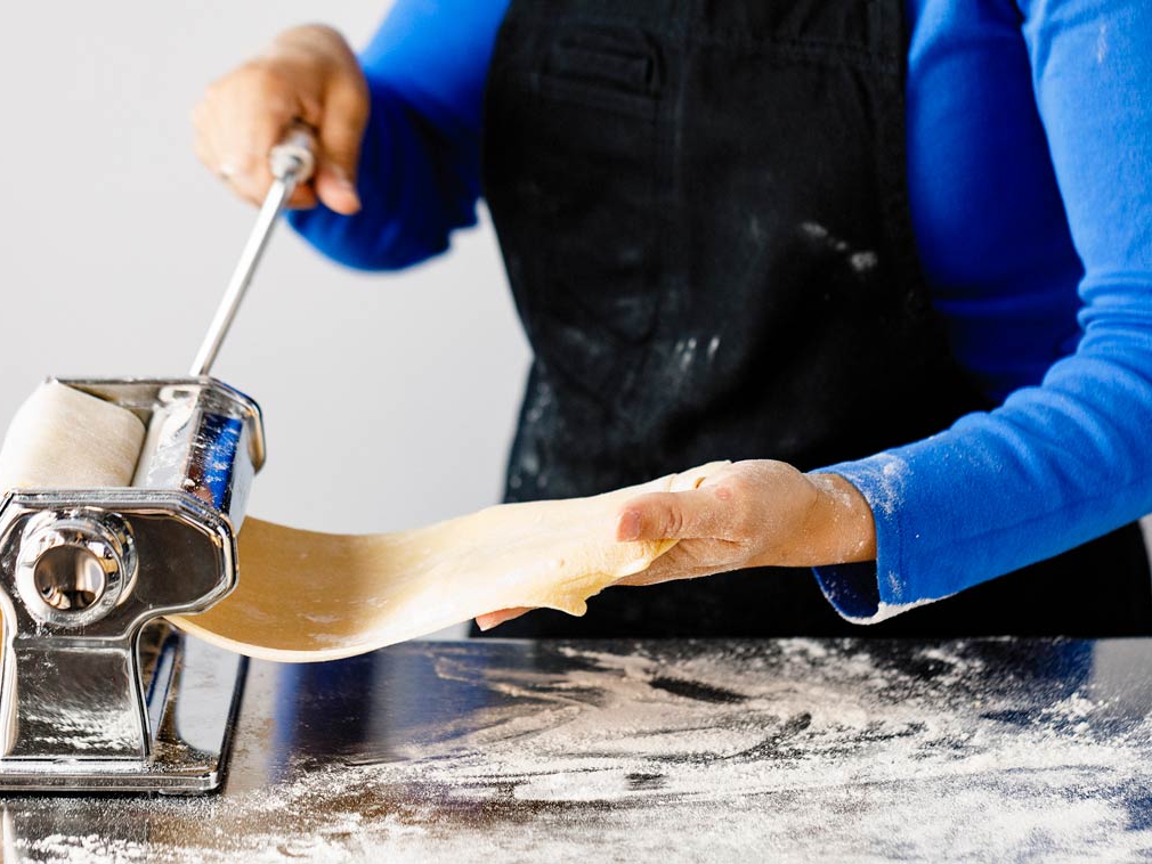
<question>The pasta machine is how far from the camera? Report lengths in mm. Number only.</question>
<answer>762</answer>
